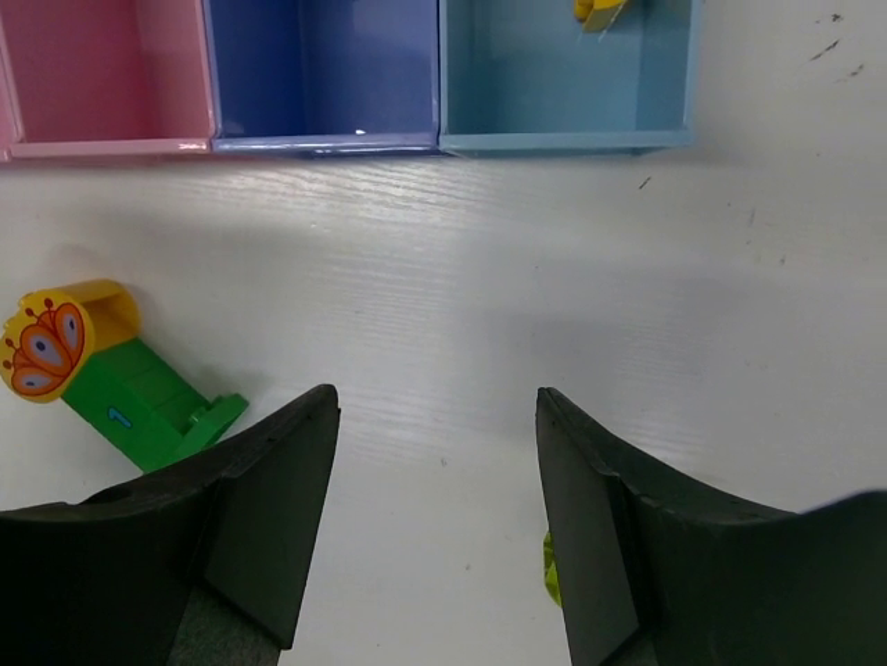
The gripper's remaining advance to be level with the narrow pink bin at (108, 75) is 14.0 centimeters.
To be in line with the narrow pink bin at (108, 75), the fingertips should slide 13.8 centimeters left.
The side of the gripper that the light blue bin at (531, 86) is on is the right.
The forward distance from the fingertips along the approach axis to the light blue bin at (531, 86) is 13.8 centimeters.
